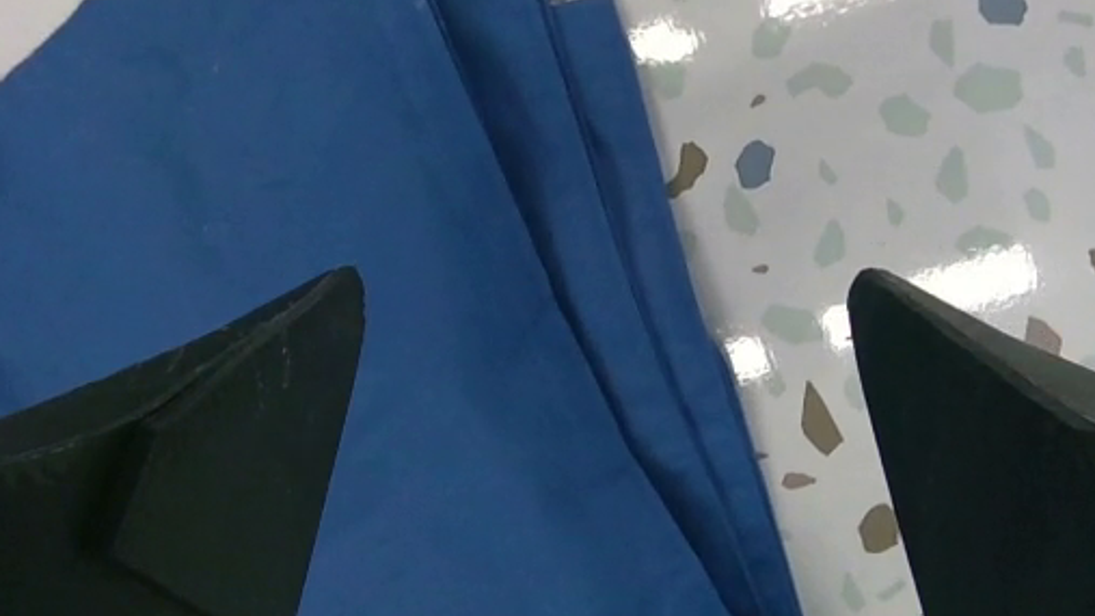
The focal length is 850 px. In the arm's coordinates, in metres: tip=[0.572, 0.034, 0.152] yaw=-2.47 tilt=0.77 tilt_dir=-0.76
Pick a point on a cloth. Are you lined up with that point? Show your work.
Cloth: pixel (247, 119)
Spot straight below the gripper: (662, 195)
Gap right in the picture ~ -0.132 m
Gap up in the picture ~ 0.025 m
Picture right, in the arm's axes = (cos(yaw), sin(yaw)) = (cos(-2.47), sin(-2.47)) = (-0.783, -0.622)
Picture up, in the arm's axes = (-sin(yaw), cos(yaw)) = (0.622, -0.783)
Move = gap right * picture right + gap up * picture up = -0.132 * (-0.783, -0.622) + 0.025 * (0.622, -0.783) = (0.119, 0.063) m
New position = tip + move = (0.572, 0.034) + (0.119, 0.063) = (0.691, 0.097) m
Length of the move = sqrt(0.119**2 + 0.063**2) = 0.135 m
Lined up (within 0.02 m)? 0.135 >= 0.02, so no
